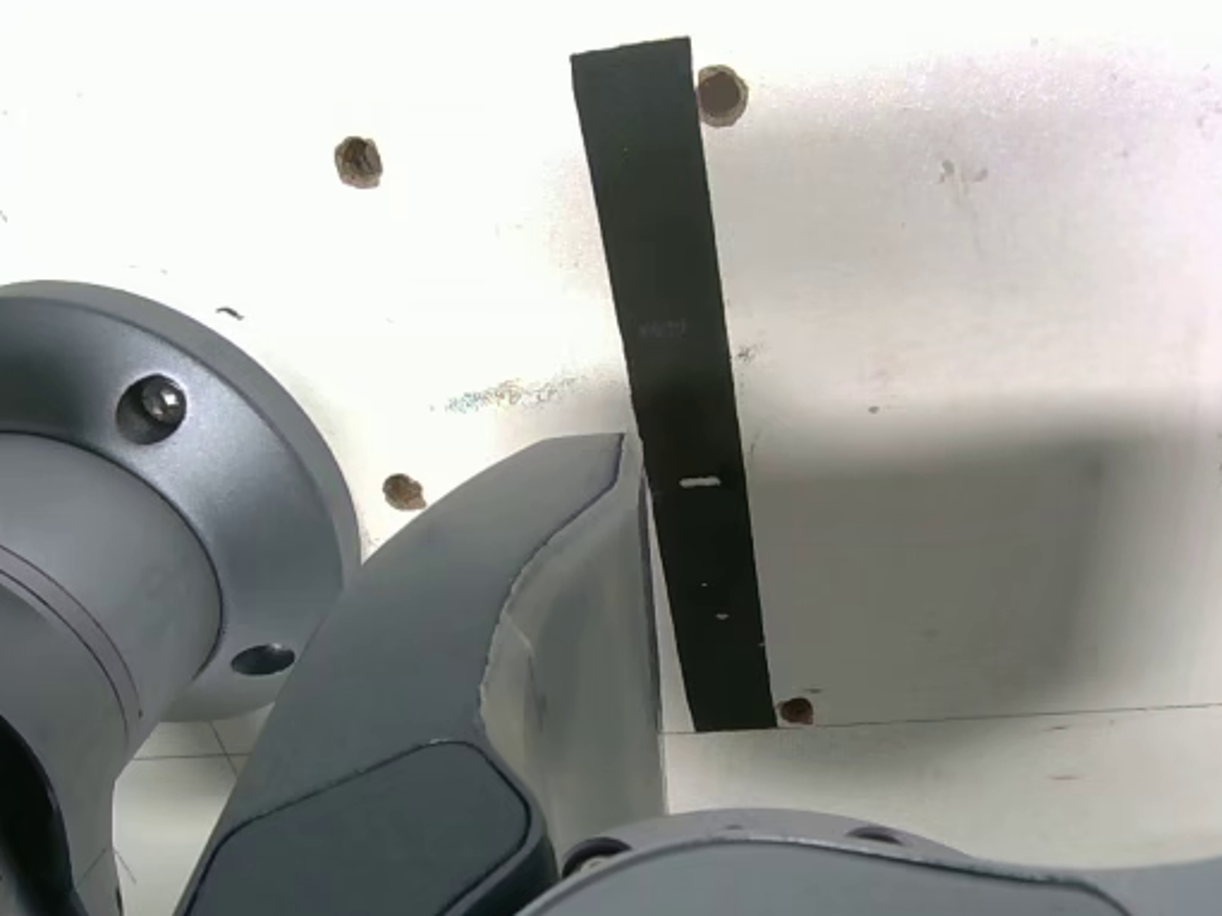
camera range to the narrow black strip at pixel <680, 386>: 18 centimetres
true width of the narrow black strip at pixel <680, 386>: 2 centimetres
